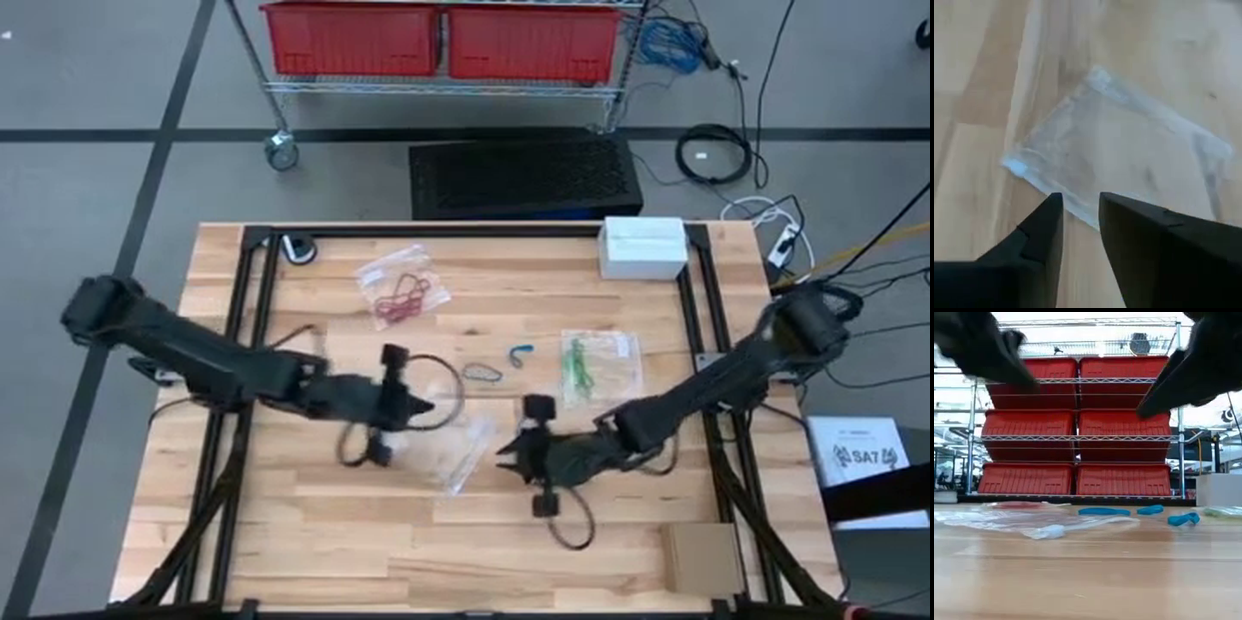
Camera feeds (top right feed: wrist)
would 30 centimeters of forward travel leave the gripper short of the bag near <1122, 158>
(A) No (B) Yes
A
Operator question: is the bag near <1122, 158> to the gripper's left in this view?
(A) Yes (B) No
B
